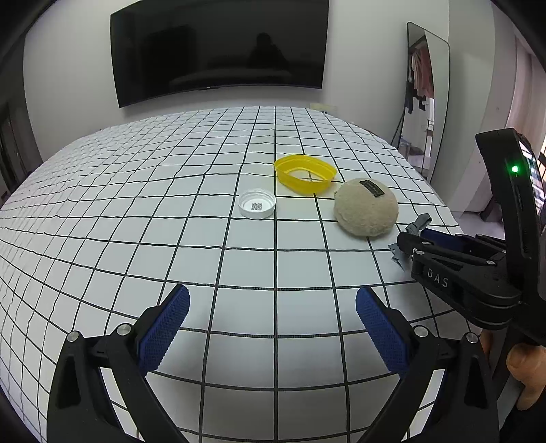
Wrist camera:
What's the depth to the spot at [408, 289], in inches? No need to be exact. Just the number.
6

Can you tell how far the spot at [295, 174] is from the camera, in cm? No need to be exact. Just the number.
27

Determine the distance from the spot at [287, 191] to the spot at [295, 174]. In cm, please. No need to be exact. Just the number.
4

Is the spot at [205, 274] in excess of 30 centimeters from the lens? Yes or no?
no

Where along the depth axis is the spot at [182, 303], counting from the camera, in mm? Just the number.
99

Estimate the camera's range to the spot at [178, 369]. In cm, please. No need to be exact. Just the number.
11

